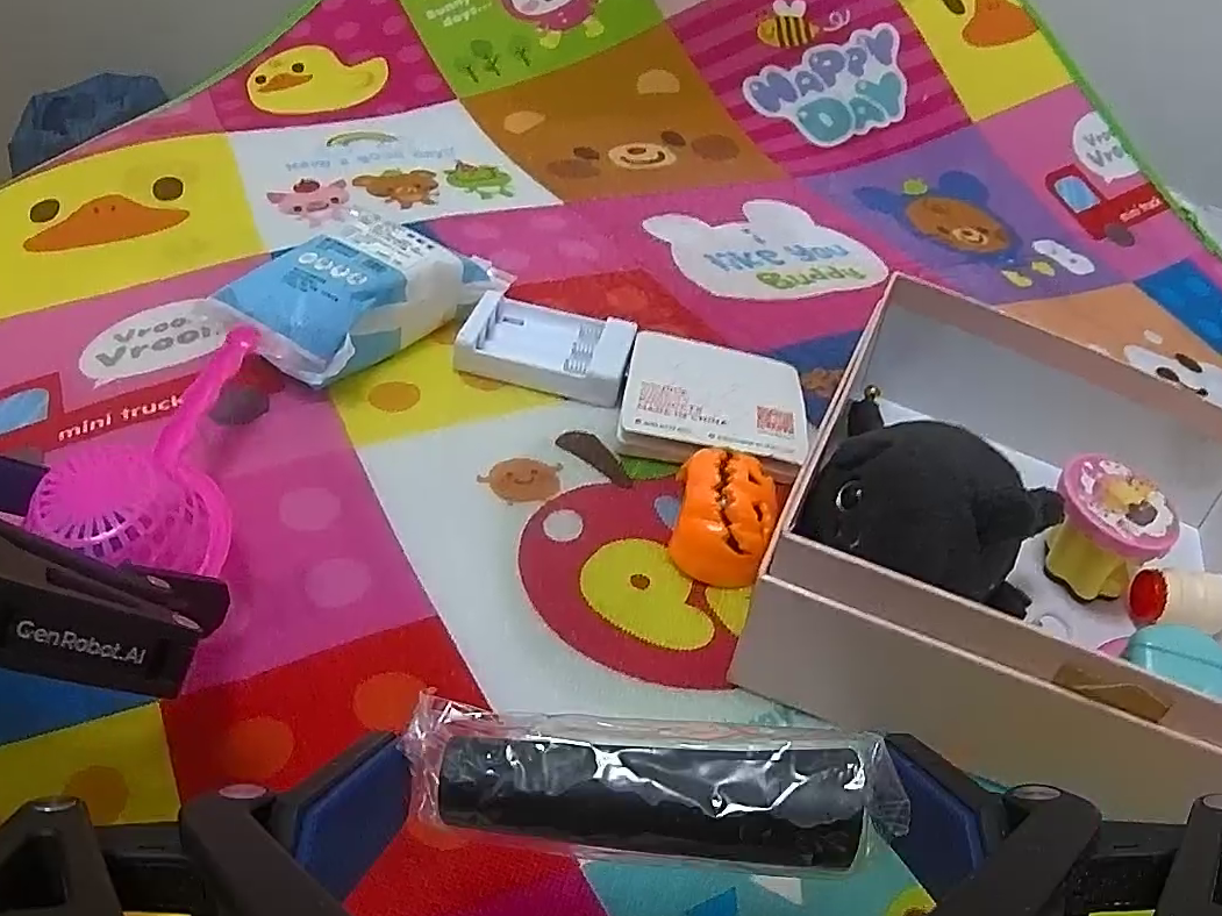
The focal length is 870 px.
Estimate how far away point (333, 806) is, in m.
0.100
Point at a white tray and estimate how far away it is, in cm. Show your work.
Pixel: (551, 345)
Edge pixels: (462, 327), (627, 368)
Span in the image = √((627 − 462)² + (368 − 327)²) = 170 px
Real span ≈ 7.7 cm
Depth = focal length × real span ÷ span in the image = 870 × 7.7 ÷ 170 = 39.4 cm
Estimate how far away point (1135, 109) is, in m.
1.006
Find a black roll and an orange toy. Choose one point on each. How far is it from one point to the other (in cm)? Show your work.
Black roll: pixel (650, 791), depth ≈ 12.1 cm
Orange toy: pixel (726, 517), depth ≈ 30.2 cm
Gap across the image ≈ 5.1 cm
Depth gap = 30.2 − 12.1 = 18.1 cm
Straight-line distance = √(gap across the image² + depth gap²) = √(5.1² + 18.1²) = 18.8 cm
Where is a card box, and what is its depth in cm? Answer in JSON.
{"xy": [714, 413], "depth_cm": 36.4}
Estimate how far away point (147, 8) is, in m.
1.238
